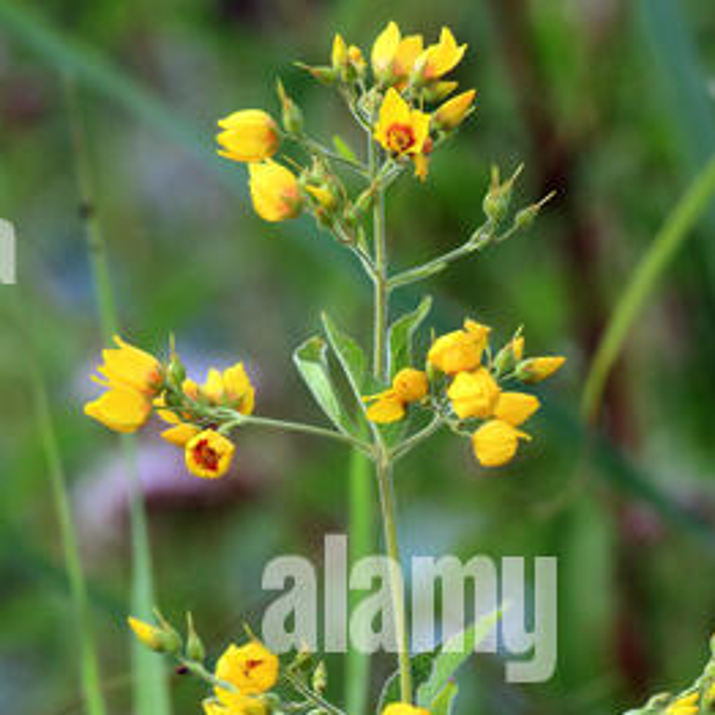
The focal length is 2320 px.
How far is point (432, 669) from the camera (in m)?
0.635
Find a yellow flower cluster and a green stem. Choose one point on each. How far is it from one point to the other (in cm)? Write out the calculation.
Yellow flower cluster: at (383, 113), depth ≈ 60.2 cm
Green stem: at (399, 609), depth ≈ 60.0 cm
Offset in the image plane ≈ 12.9 cm
Depth offset = 60.2 − 60.0 = 0.2 cm
Total distance = √(offset in the image plane² + depth offset²) = √(12.9² + 0.2²) = 12.9 cm
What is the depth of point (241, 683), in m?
0.603
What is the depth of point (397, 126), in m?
0.602
